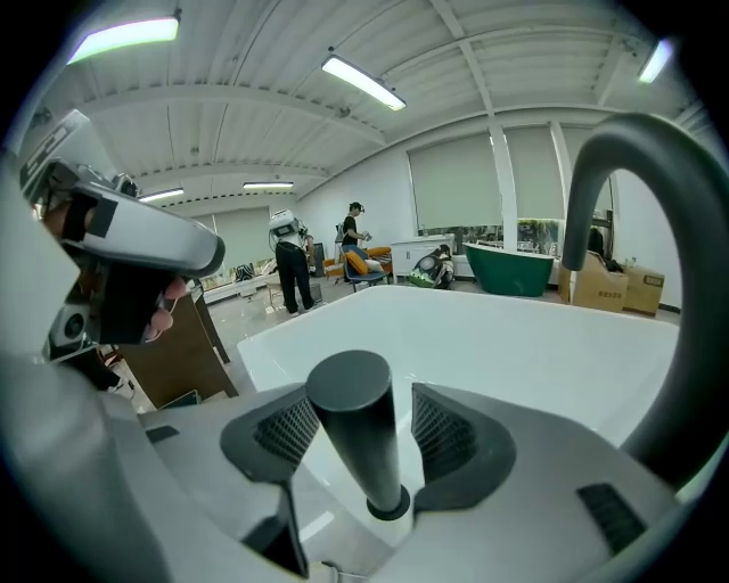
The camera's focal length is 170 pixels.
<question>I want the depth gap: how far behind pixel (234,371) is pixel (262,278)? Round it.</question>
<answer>Approximately 3.5 m</answer>
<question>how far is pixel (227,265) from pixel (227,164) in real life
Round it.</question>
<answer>Approximately 2.7 m</answer>
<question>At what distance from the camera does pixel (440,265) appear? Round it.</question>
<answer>Approximately 1.8 m</answer>
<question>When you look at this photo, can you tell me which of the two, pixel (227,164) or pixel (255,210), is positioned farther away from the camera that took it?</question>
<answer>Pixel (255,210)</answer>
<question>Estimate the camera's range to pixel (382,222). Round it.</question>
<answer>Approximately 3.5 m</answer>
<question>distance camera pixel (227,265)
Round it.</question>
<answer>Approximately 4.0 m</answer>
